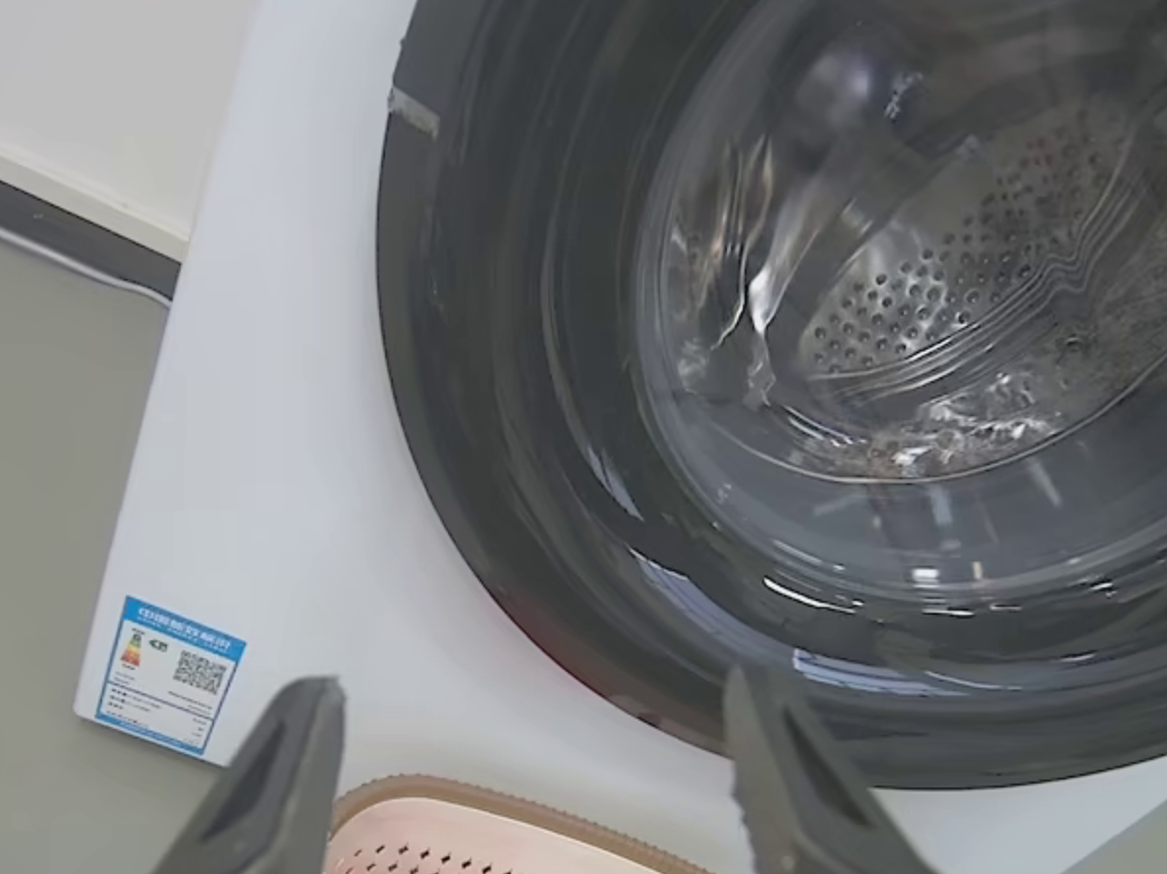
the blue-bordered paper label at <171, 664> width (real) ... 0.064 metres
